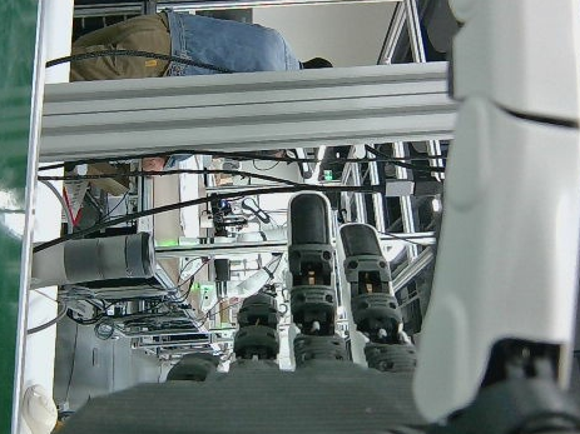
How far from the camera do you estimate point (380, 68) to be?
0.473 m

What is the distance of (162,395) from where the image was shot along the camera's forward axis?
97mm

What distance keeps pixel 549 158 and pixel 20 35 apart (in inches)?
11.51

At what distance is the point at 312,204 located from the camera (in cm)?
24.1

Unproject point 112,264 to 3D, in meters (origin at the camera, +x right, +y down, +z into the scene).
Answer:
(-0.275, 0.074, 0.885)

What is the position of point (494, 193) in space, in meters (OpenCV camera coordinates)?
(0.027, -0.003, 0.079)

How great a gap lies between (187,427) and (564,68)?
75 mm

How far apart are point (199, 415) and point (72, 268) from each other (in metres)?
0.857

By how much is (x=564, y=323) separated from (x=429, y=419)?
0.92 inches

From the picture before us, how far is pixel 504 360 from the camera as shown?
7.8 centimetres

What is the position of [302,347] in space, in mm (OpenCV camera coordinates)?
(4, 45, 202)

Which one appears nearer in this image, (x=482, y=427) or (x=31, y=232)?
(x=482, y=427)

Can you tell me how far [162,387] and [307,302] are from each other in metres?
0.116

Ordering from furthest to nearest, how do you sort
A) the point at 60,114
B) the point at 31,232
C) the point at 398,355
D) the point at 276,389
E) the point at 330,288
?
the point at 60,114
the point at 31,232
the point at 330,288
the point at 398,355
the point at 276,389

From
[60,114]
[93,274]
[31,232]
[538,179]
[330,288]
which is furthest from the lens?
[93,274]

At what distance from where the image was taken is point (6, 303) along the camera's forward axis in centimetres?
26.6

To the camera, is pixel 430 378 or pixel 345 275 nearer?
pixel 430 378

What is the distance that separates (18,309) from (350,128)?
283 millimetres

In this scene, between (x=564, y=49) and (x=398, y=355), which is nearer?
(x=564, y=49)

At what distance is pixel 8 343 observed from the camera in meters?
0.266

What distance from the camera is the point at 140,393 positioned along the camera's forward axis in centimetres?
9.8

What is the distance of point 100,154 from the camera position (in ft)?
1.516

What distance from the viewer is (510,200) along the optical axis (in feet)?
0.254
